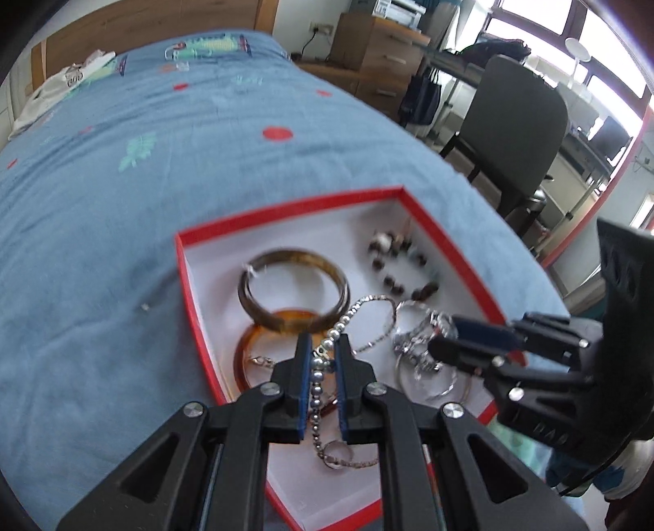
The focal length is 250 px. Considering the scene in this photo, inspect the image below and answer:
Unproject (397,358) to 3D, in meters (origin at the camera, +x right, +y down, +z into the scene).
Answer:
(0.054, 0.061, 0.170)

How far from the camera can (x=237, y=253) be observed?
0.602ft

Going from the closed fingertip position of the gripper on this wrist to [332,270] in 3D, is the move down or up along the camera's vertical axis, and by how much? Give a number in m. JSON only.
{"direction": "up", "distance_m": 0.038}

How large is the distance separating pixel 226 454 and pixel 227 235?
14.7 centimetres

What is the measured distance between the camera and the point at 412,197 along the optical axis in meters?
0.217

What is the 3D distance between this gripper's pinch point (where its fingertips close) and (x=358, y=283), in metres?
0.078

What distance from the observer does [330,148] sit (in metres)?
0.305

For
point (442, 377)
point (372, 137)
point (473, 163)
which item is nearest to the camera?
point (442, 377)

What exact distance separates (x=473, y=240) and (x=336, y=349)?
0.236 m

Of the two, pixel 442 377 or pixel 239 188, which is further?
pixel 239 188

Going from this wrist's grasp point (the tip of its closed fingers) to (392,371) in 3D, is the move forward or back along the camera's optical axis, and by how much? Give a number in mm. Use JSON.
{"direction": "forward", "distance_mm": 34}

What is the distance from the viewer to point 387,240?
0.718ft

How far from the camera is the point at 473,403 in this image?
0.157 m

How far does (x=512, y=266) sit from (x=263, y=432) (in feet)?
1.089

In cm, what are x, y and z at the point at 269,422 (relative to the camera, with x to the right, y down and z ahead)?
(-1.7, 4.6, 6.8)

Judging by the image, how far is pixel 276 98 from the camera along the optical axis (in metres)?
0.408

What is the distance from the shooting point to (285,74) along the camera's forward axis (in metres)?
0.557

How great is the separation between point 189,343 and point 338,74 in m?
1.549

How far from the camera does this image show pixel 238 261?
0.599ft

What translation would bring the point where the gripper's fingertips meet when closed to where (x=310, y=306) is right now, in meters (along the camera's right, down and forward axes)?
(-0.009, -0.012, 0.047)

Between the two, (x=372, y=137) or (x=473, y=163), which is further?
(x=473, y=163)

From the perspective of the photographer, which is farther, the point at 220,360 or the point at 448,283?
the point at 448,283

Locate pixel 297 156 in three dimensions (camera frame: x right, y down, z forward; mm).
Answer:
(-31, -143, 278)

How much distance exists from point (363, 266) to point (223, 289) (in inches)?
4.42

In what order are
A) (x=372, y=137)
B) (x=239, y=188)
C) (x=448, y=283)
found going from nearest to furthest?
(x=448, y=283) < (x=239, y=188) < (x=372, y=137)

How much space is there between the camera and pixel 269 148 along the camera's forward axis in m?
0.282

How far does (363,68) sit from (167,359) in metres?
1.653
